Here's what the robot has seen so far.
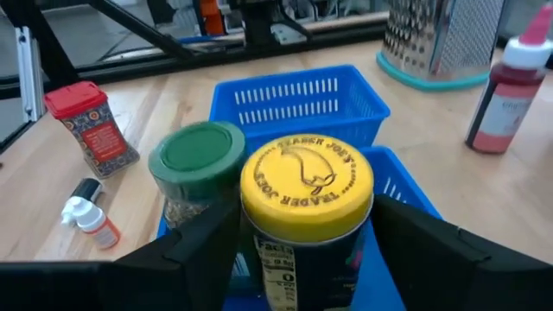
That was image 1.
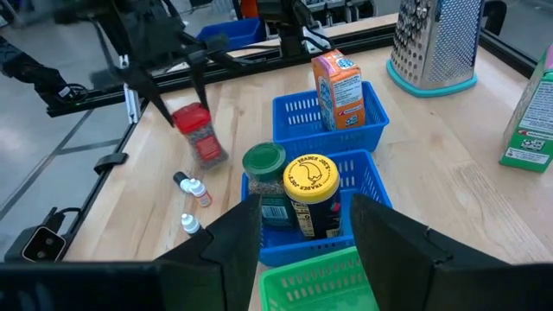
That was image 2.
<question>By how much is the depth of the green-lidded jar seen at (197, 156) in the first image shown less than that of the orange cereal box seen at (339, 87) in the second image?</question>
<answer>0.216 meters</answer>
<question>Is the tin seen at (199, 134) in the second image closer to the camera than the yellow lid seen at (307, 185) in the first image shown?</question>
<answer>No</answer>
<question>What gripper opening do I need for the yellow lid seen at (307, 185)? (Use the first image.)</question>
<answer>0.045 meters</answer>
